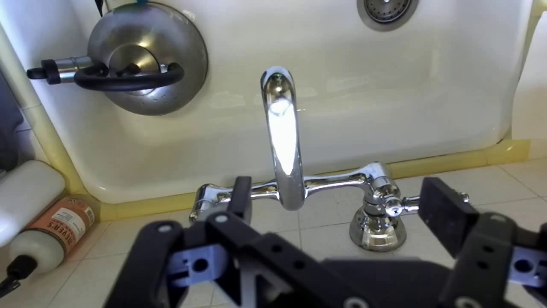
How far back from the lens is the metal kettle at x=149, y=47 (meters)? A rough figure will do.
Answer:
0.48
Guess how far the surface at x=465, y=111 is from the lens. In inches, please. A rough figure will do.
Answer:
21
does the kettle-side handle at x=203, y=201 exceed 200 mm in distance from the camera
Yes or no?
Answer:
Yes
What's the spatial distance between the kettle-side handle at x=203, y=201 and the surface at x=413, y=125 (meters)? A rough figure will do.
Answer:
0.40
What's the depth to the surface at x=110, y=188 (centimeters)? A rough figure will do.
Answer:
55
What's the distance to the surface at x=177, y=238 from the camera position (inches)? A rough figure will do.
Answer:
4
